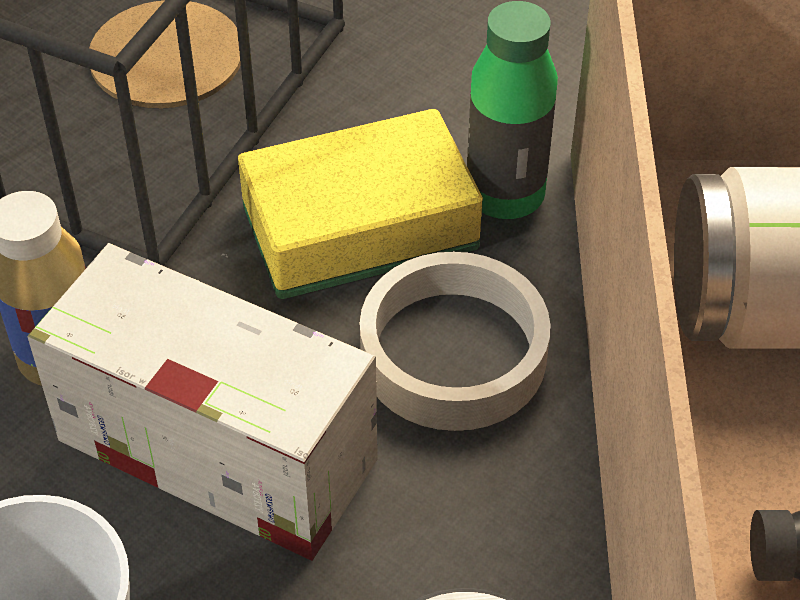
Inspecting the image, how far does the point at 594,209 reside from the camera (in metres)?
0.737

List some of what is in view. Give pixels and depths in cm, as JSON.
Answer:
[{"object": "box", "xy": [209, 398], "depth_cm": 63.8}, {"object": "jar", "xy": [740, 257], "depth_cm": 69.5}]

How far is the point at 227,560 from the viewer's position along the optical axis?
26.84 inches

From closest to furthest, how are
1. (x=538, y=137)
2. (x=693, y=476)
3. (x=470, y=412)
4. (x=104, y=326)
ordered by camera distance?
(x=693, y=476), (x=104, y=326), (x=470, y=412), (x=538, y=137)

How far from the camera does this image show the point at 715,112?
31.84 inches

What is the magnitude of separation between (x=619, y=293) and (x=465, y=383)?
0.119 metres

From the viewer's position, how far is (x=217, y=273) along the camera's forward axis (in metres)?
0.788

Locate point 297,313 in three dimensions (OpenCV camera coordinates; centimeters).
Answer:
(-5.1, 0.7, 77.1)

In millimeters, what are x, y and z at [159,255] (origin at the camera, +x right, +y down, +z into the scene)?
(-122, -23, 782)

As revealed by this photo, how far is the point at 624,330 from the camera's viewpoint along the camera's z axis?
637 millimetres

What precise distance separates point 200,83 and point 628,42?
308 mm

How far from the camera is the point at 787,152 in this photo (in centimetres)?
83.1

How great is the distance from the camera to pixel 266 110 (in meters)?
0.850

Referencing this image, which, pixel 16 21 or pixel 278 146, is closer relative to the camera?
pixel 278 146

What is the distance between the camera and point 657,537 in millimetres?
553

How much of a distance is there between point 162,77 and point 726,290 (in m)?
0.356

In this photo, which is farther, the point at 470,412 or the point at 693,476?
the point at 470,412

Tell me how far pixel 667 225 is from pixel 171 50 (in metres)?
0.304
